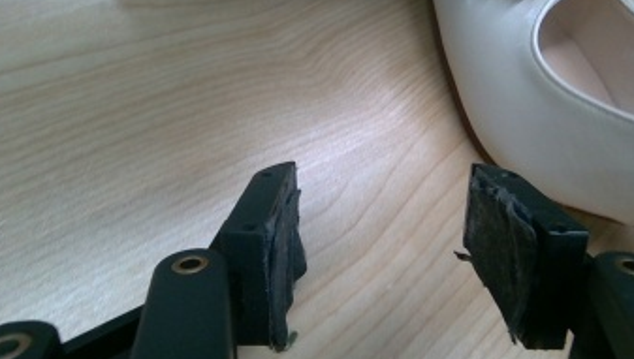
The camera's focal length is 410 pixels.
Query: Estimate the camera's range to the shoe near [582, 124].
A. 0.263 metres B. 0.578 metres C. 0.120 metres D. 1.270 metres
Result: C.
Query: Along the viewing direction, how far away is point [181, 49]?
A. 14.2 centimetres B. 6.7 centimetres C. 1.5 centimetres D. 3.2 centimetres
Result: A.
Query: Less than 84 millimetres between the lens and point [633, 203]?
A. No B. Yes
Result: A.
